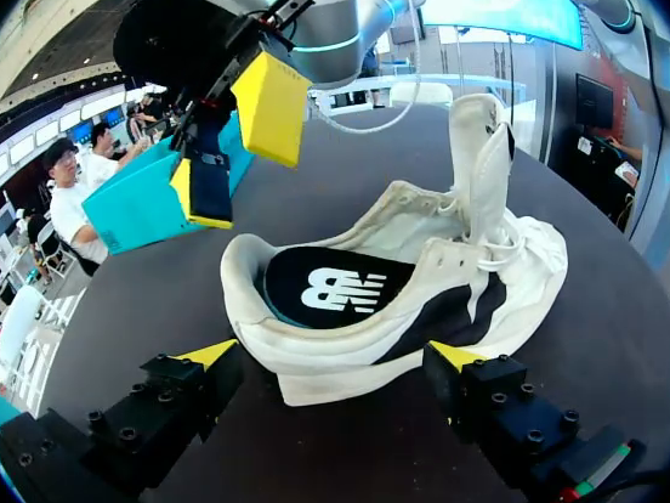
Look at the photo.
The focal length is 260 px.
Q1. Taking depth into account, what's the distance between the spot at pixel (153, 265) and the spot at pixel (149, 158) (cm)?
A1. It comes to 42.0 centimeters.

Q2. 200 centimeters — is the spot at pixel (312, 123) closer than that to the camera? (Y/N)
A2. Y

Q3. is the spot at pixel (131, 170) nearer to camera compared to the shoe seen at (409, 303)
(Y/N)
A3. N

Q4. is the spot at pixel (397, 391) behind the spot at pixel (149, 158) depth-wise
(Y/N)
A4. N

Q5. Looking at this photo, what's the depth of the spot at pixel (198, 316) (cm)?
A5. Looks like 25.0 centimeters.

Q6. distance from camera to the spot at pixel (431, 413) (cm)?
A6. 14.5 centimeters, roughly.

Q7. Quick one: depth of the spot at pixel (153, 265) (cm)?
A7. The spot at pixel (153, 265) sits about 34.3 centimeters away.

Q8. Can you estimate how far the shoe seen at (409, 303) is from the spot at pixel (131, 170) (cm)?
A8. About 69.9 centimeters apart.

